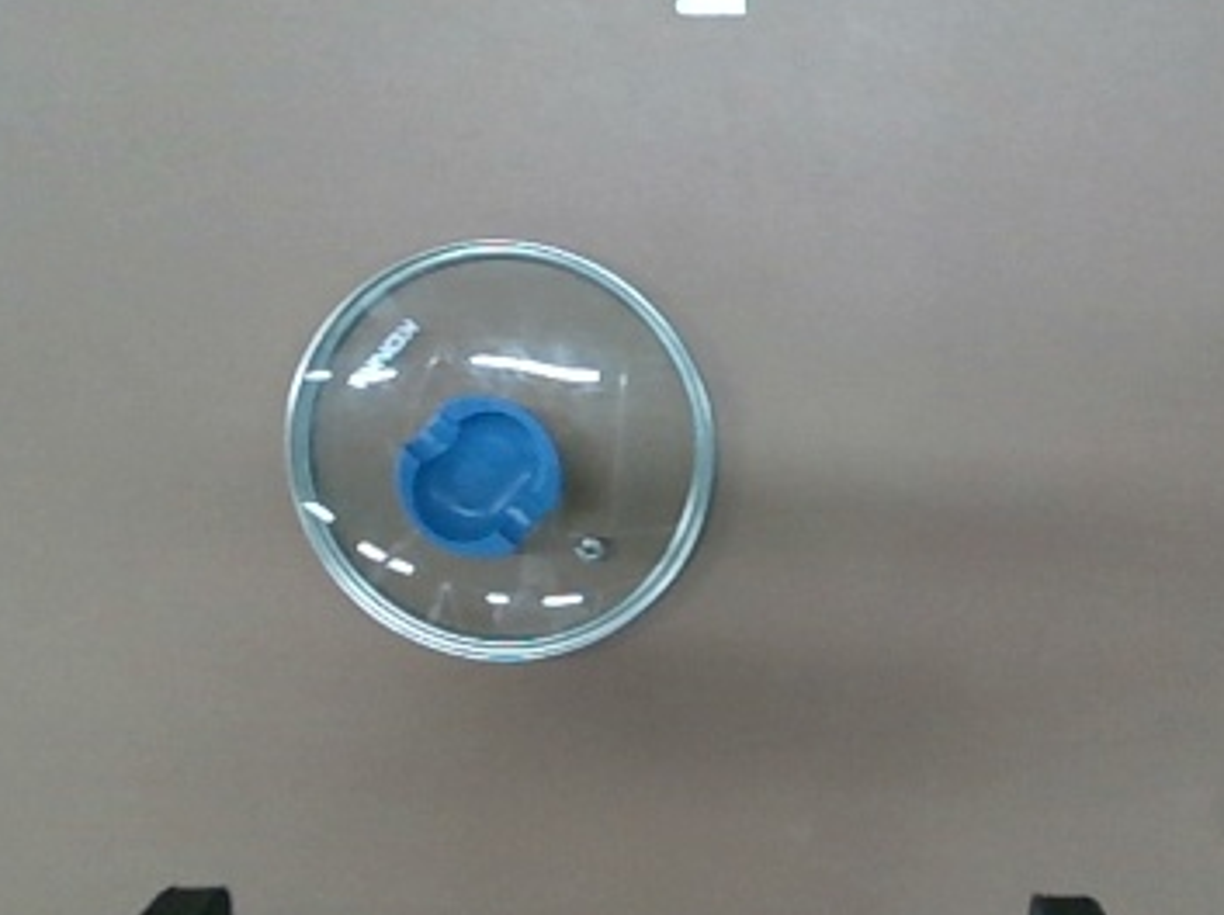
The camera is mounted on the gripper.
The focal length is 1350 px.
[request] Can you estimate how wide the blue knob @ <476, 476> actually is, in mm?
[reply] 61 millimetres
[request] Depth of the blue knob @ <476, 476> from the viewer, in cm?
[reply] 49.7 centimetres
